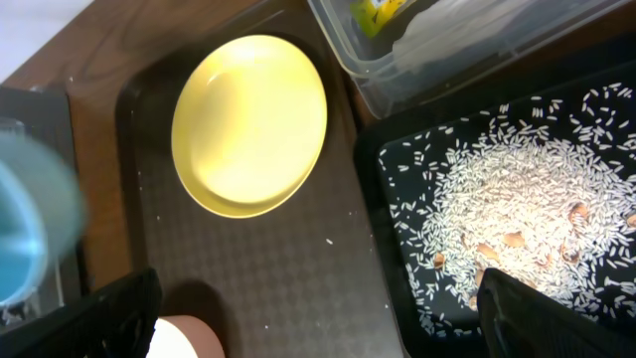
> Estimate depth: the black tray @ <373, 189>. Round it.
Approximately 0.28 m.
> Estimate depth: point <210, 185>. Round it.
Approximately 0.35 m.
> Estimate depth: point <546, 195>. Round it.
Approximately 0.23 m.
